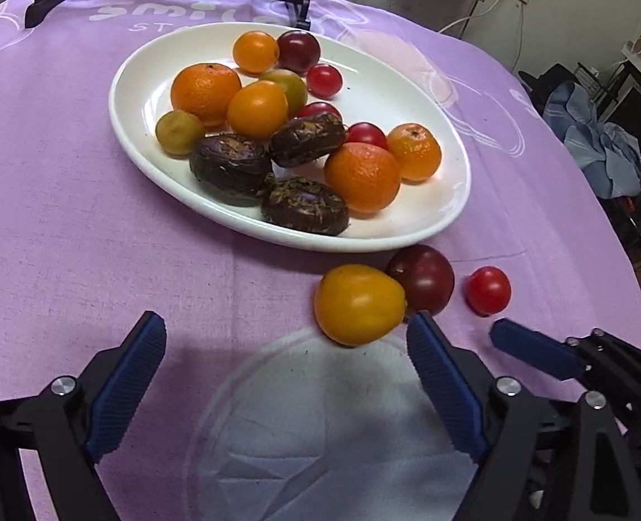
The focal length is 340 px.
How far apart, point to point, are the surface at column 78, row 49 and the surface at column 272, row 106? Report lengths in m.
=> 0.224 metres
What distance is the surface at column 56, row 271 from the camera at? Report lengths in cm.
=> 12.9 centimetres
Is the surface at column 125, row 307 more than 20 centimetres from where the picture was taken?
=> nope
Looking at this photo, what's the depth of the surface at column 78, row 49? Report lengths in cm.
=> 21.0 centimetres
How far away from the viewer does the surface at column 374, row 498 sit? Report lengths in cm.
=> 13.0 centimetres
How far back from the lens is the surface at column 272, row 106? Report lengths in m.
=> 0.171 metres
